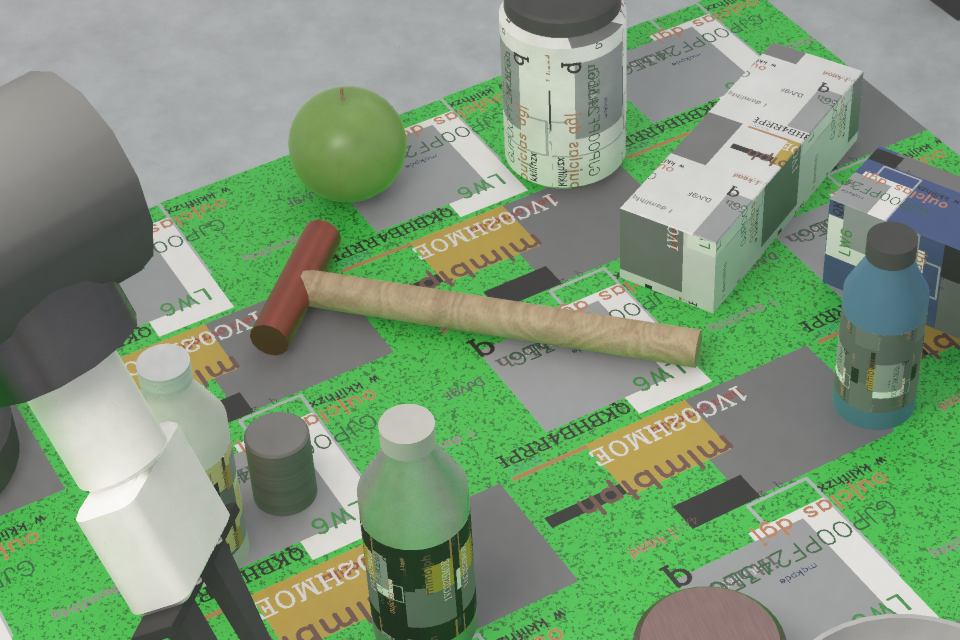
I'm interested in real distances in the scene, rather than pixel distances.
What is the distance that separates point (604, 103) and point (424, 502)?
0.438 m

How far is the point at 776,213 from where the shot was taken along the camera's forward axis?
145.0 centimetres

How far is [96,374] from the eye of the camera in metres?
0.950

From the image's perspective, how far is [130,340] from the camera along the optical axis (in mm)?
1419

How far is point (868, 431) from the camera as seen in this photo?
1.327 metres

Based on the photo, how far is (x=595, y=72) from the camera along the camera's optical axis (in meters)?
1.448

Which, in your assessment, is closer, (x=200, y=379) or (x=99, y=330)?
(x=99, y=330)

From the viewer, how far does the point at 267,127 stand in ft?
9.473

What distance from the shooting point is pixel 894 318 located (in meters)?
1.264

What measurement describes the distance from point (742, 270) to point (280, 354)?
31.6cm

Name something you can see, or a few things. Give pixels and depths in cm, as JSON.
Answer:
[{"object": "bottle", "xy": [881, 331], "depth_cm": 127.2}, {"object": "hammer", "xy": [450, 310], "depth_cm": 139.5}]

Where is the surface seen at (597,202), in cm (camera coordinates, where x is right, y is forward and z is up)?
(8.3, 150.5, 8.3)

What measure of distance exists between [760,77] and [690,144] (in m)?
0.092

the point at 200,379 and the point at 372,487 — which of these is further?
the point at 200,379

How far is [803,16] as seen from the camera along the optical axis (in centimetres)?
302.6

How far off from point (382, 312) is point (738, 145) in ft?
0.882

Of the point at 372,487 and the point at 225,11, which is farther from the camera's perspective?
the point at 225,11

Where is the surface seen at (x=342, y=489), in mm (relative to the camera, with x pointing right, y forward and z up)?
(-85, 1310, -105)
